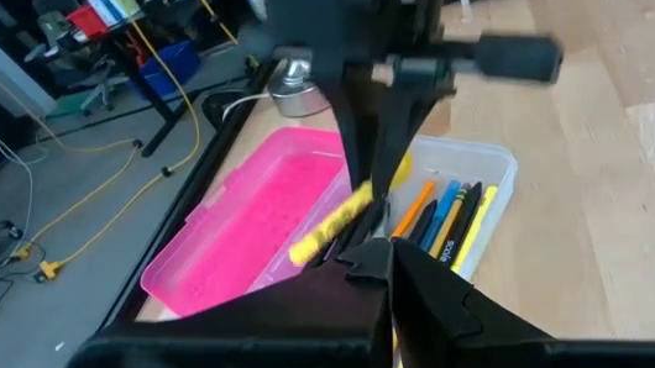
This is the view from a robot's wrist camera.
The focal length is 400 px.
How far does the surface at column 30, row 245 lie from the point of view of this shot (mm)? 2656 millimeters
How much extra distance from the camera does the surface at column 115, row 132 have compared with the surface at column 360, row 10 (mm)? 3342 millimeters
Using depth, how far is the surface at column 360, row 10 from the surface at column 158, row 103 (mm)? 3234 millimeters
Please verify whether the lens is less than 5000 millimeters from the surface at column 158, row 103. Yep
Compute the depth of the surface at column 266, row 117 in camera coordinates. Answer in mm. 558 millimeters
Between the surface at column 583, row 100 and the surface at column 368, row 150, which is nearer the lens? The surface at column 368, row 150
Measure the straight-line distance from the surface at column 115, row 132 to the surface at column 266, row 117. Answer in mm. 3432 millimeters
